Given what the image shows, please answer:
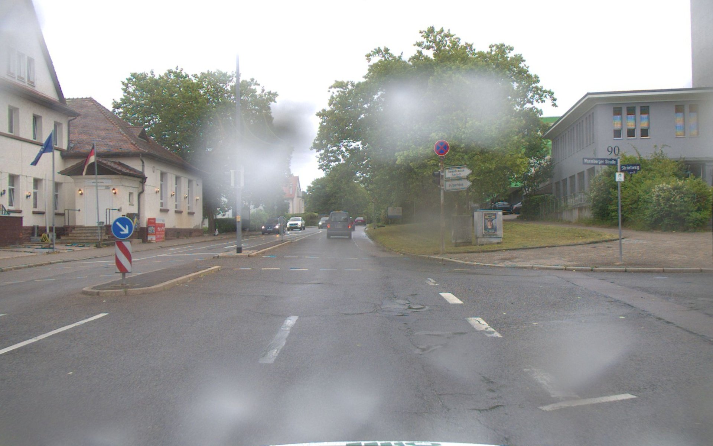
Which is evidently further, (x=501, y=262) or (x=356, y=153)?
(x=356, y=153)

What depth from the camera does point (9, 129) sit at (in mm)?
31772

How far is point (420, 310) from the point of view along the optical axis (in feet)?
32.9

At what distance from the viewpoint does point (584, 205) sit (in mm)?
39736

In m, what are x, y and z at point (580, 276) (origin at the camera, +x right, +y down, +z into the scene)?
(5.62, 1.40, 15.44)

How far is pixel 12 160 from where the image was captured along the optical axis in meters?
32.1

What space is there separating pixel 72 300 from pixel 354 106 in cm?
3265

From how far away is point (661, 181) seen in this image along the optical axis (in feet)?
99.5

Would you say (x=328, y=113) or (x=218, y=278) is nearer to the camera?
(x=218, y=278)

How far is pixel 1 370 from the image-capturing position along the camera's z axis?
235 inches

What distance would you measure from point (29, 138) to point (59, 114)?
145 inches

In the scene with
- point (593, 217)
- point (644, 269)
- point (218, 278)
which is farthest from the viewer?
point (593, 217)

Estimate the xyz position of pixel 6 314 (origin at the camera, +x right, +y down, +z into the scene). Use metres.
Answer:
(-5.52, 1.41, 9.31)

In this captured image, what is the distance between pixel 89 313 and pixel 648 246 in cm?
1910

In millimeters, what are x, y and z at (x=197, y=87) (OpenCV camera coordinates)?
(-15234, -11652, 55426)

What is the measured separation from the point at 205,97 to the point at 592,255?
1704 inches

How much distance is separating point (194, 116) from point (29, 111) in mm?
17459

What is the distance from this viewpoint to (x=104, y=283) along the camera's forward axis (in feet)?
38.6

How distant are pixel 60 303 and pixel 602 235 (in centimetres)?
2189

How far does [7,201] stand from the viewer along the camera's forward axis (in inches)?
1241

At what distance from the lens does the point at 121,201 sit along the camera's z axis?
115 ft

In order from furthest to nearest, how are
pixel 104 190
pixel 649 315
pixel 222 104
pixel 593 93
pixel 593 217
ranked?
pixel 222 104
pixel 593 93
pixel 593 217
pixel 104 190
pixel 649 315

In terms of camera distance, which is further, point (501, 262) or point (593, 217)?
point (593, 217)
